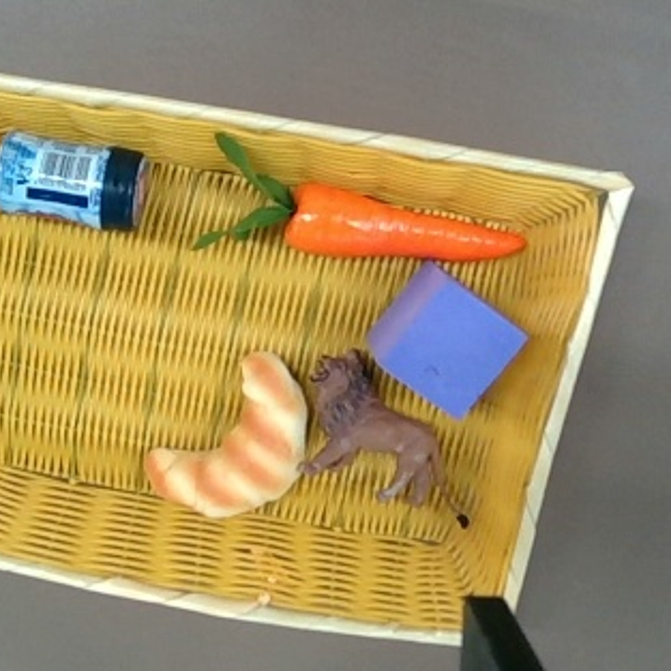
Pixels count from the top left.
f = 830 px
the yellow basket at (58, 350) to the plastic carrot at (331, 221) straight line: 20 cm
the purple block - width: 7 cm
farther from camera (the purple block vs the yellow basket): the yellow basket
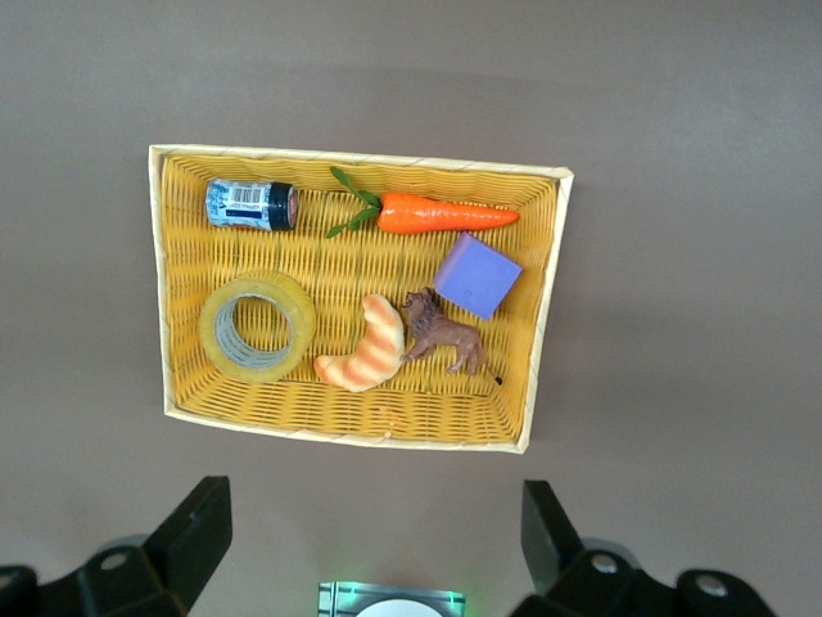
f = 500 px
the tape at (240, 360) to the purple block at (475, 277) straight line: 26 cm
the yellow basket - width: 38 cm
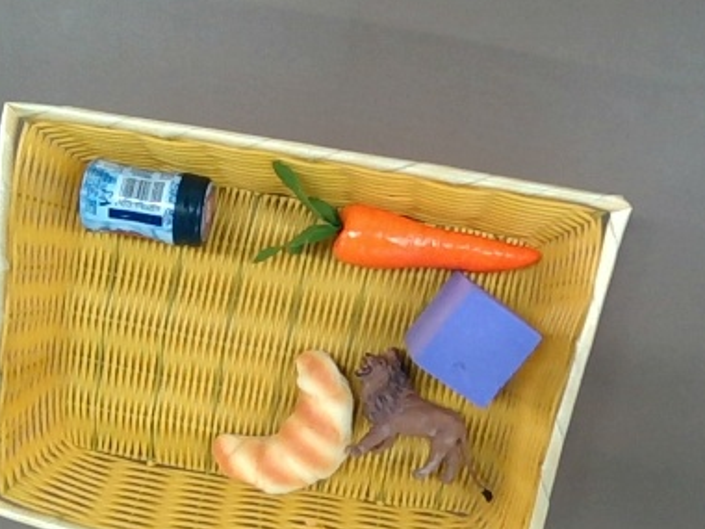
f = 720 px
the purple block at (464, 340) to the yellow basket at (138, 349) straight line: 24 cm
